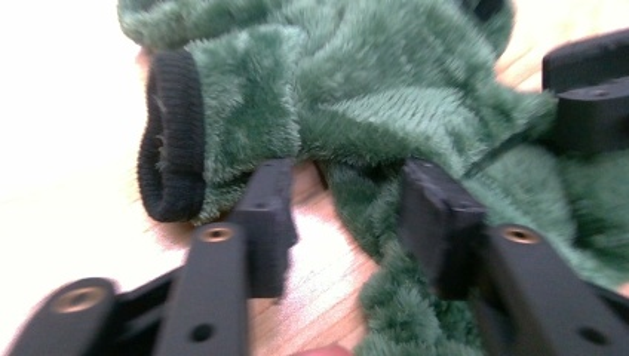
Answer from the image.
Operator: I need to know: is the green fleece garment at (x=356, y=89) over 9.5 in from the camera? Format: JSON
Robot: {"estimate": false}
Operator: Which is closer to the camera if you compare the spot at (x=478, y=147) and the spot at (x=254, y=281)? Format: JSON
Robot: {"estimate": "spot at (x=254, y=281)"}
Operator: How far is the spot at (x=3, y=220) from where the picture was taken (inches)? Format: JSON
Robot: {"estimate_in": 3.9}
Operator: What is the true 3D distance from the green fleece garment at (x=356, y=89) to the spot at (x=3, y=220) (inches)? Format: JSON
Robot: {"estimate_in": 4.7}
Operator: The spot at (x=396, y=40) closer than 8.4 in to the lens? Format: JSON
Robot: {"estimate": true}
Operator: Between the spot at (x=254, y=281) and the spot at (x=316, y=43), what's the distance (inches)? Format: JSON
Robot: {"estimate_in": 3.2}
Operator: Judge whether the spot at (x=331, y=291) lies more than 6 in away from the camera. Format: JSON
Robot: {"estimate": false}
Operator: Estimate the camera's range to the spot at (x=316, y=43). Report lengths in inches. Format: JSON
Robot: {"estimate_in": 4.4}
